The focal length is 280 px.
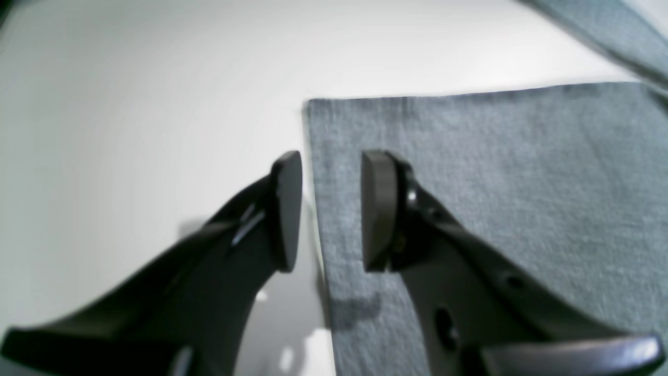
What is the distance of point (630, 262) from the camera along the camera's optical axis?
21.3cm

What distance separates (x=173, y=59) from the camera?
28.5 centimetres

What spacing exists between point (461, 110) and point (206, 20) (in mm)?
290

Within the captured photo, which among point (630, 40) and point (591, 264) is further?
point (630, 40)

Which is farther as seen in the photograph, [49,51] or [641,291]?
[49,51]

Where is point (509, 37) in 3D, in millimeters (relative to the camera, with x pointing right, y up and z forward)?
(191, 172, 315)

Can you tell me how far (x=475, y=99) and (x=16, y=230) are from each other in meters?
0.40

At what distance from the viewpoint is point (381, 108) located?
0.877 ft

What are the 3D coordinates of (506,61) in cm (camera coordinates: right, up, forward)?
(17.7, 13.7, 29.9)

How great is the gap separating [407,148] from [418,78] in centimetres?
8.6

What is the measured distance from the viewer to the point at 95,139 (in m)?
0.24

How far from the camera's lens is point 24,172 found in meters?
0.23

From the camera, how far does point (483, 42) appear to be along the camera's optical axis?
310 millimetres

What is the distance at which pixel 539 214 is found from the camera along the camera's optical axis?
22.6cm

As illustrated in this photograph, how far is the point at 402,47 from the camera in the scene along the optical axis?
0.30 metres

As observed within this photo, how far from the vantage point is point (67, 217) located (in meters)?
0.21

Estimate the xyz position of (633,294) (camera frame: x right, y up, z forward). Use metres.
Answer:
(0.215, -0.076, 0.203)

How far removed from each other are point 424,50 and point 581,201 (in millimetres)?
205

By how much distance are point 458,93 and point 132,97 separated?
0.31 metres

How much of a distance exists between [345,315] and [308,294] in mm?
28
